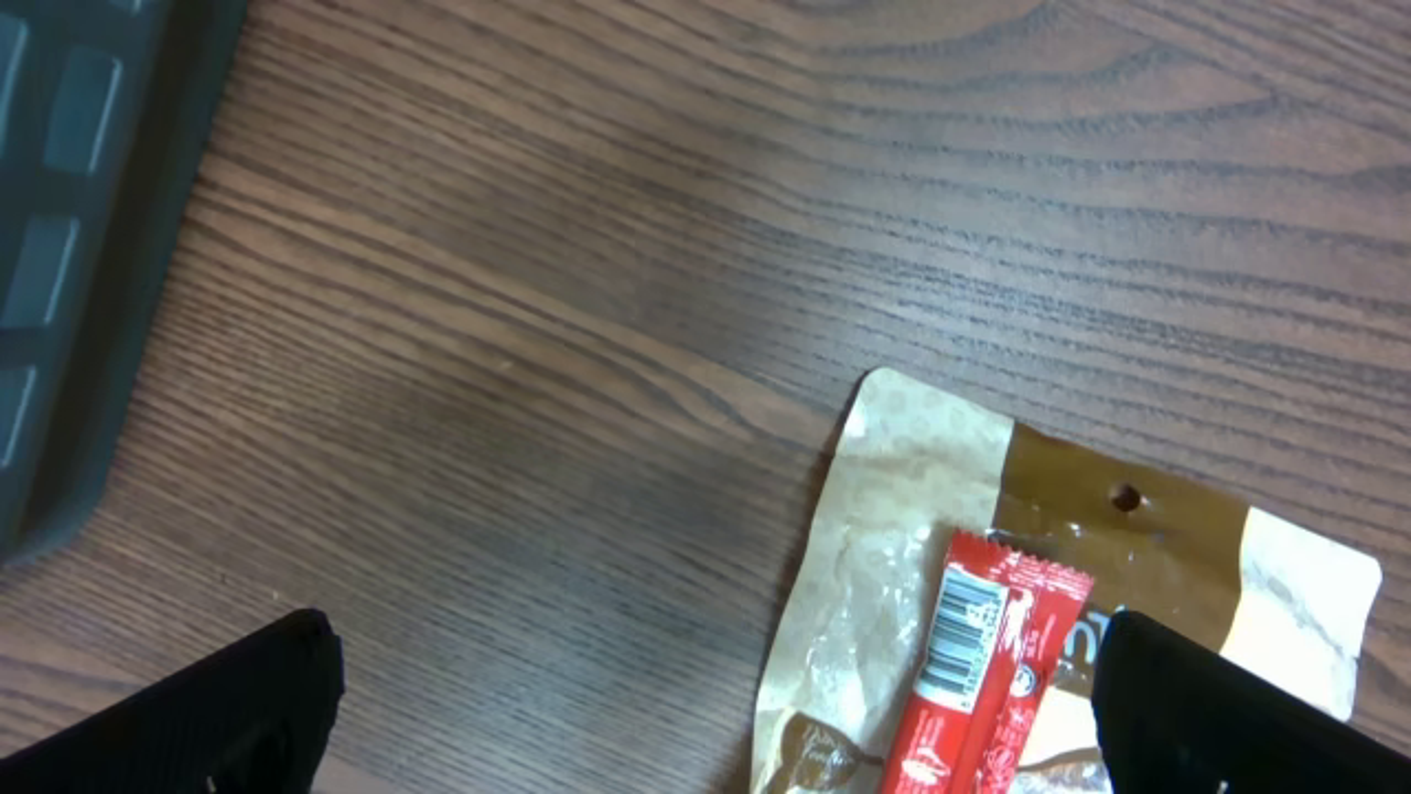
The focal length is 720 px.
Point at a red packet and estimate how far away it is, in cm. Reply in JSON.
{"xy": [1010, 598], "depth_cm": 17.1}
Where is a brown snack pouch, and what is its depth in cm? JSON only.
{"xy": [1187, 554], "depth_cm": 18.9}
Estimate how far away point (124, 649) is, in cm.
22.2
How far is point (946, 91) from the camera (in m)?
0.190
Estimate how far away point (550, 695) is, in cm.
21.6
